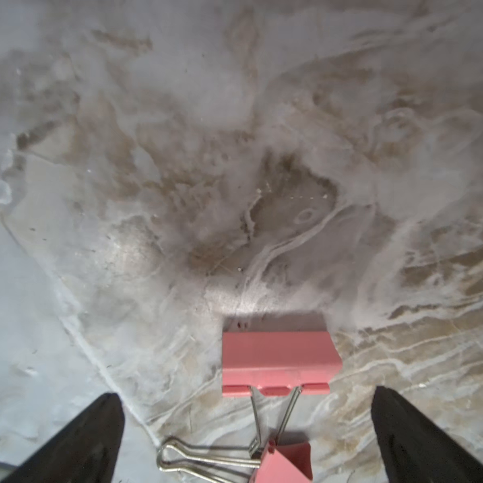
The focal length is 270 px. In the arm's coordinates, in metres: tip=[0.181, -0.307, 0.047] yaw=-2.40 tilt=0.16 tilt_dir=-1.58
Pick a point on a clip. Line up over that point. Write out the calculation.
Clip: at (277, 361)
Spot straight below the gripper: (241, 357)
Offset right in the picture ~ 0.015 m
Offset up in the picture ~ -0.003 m
Picture right, in the arm's axes = (cos(yaw), sin(yaw)) = (cos(-2.40), sin(-2.40)) = (-0.737, -0.675)
Picture up, in the arm's axes = (-sin(yaw), cos(yaw)) = (0.675, -0.737)
Move = offset right * picture right + offset up * picture up = 0.015 * (-0.737, -0.675) + (-0.003) * (0.675, -0.737) = (-0.013, -0.008) m
Target = tip + move = (0.181, -0.307) + (-0.013, -0.008) = (0.168, -0.315) m
Distance to move = sqrt((-0.013)**2 + (-0.008)**2) = 0.015 m
Lined up already (within 0.02 m)? 0.015 < 0.02, so yes
